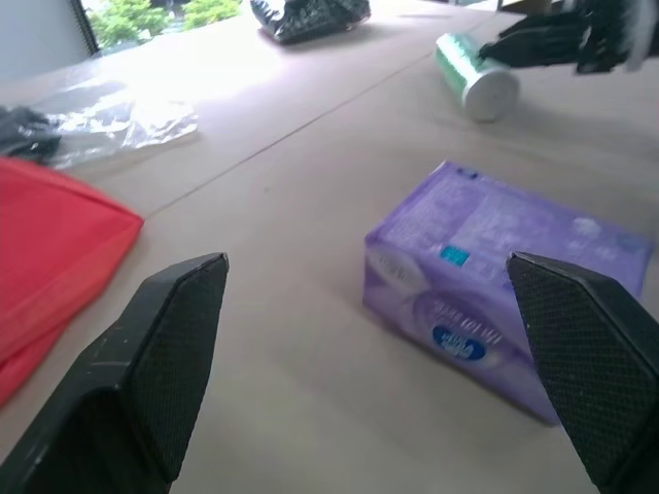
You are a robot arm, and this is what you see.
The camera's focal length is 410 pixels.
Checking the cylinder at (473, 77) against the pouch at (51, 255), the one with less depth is the pouch.
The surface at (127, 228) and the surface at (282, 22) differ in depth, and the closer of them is the surface at (127, 228).
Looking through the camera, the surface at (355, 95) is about forty-nine centimetres away.
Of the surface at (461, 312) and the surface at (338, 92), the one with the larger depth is the surface at (338, 92).
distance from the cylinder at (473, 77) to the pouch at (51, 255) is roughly thirty-eight centimetres
